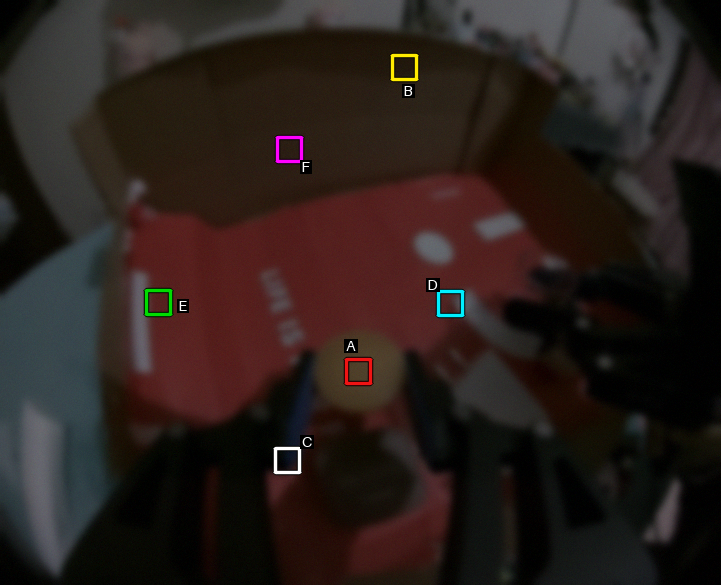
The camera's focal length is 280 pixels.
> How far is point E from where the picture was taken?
5 in
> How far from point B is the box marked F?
4 in
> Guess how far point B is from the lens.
6 in
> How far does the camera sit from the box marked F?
7 in
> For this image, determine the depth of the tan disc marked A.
4 in
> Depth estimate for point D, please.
7 in
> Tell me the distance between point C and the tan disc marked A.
2 in
